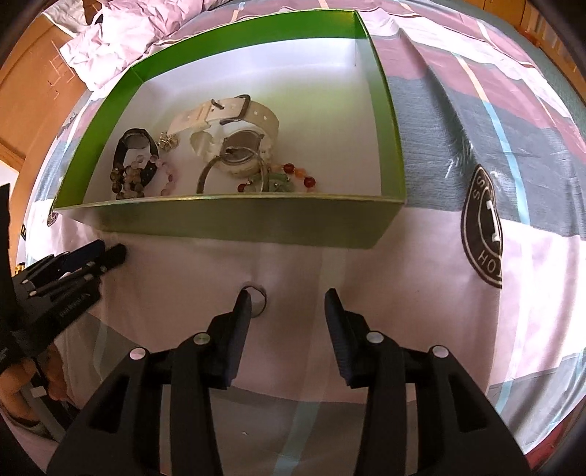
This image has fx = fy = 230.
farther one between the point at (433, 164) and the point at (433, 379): the point at (433, 164)
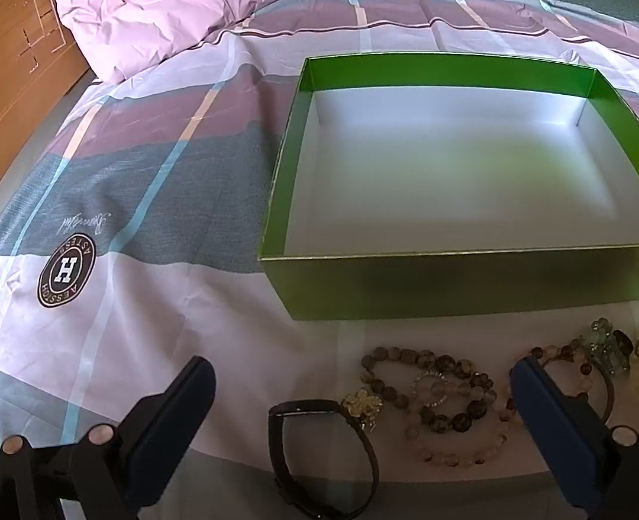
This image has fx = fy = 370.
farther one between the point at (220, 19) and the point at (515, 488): the point at (220, 19)
